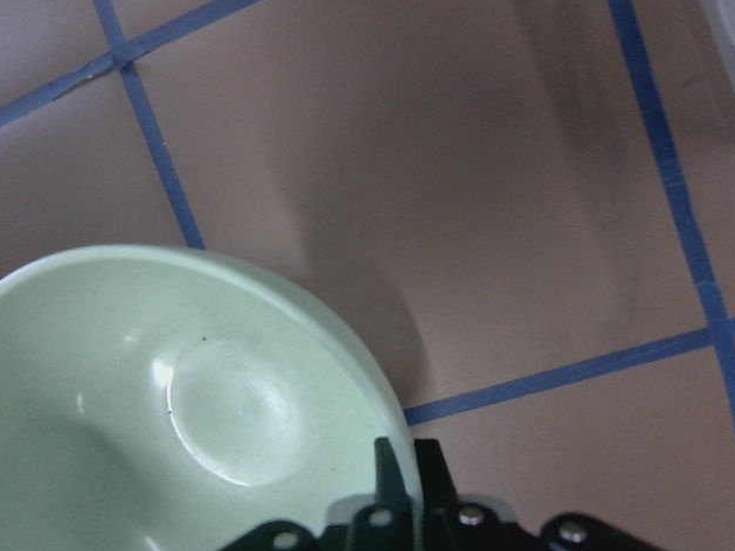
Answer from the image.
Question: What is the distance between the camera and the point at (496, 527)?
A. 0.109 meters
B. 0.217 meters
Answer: A

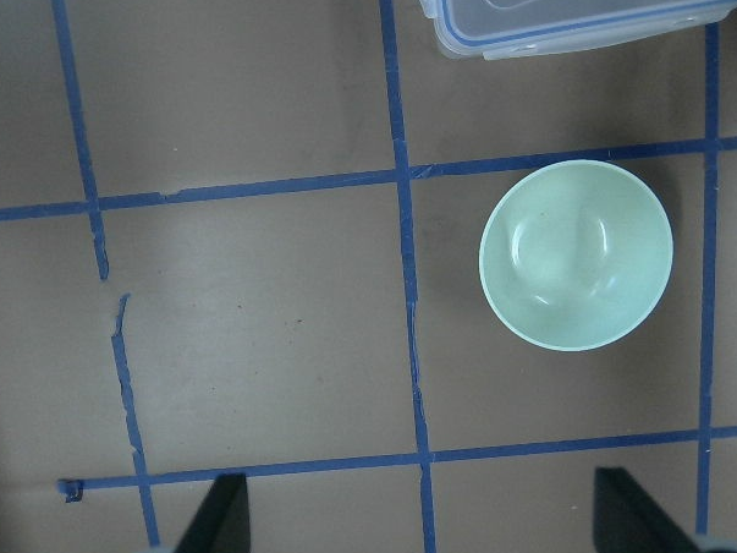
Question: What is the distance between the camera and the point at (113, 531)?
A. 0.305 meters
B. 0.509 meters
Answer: B

